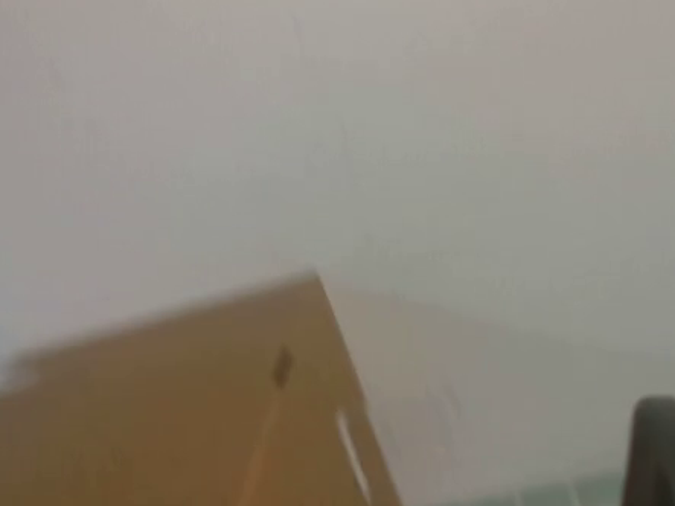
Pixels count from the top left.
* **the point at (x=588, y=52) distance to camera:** 66cm
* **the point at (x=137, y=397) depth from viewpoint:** 64cm
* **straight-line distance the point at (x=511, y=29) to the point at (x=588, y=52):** 6cm
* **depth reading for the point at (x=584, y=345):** 76cm
